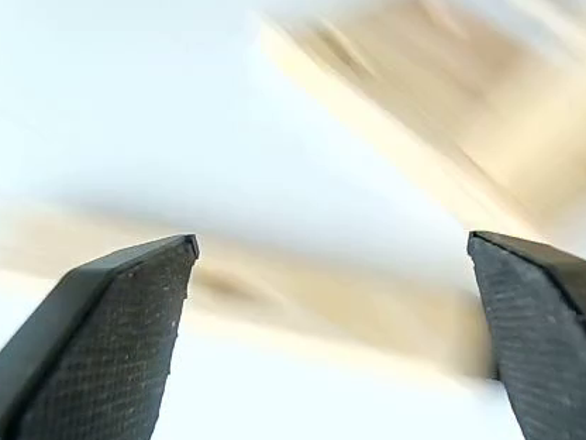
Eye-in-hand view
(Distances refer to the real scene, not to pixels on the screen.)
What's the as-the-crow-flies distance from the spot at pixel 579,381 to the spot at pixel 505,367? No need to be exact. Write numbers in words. twenty-four millimetres
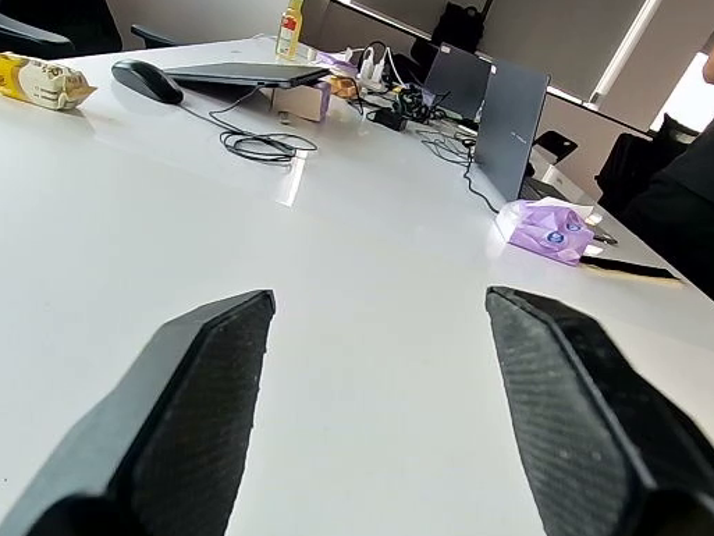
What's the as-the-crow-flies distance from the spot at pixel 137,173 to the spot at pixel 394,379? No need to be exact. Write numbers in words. three hundred eighteen millimetres
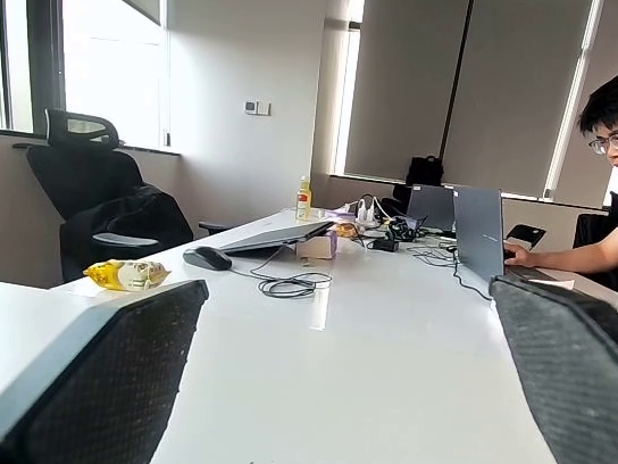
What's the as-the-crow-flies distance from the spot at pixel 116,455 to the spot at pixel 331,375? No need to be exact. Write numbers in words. three hundred twenty-five millimetres
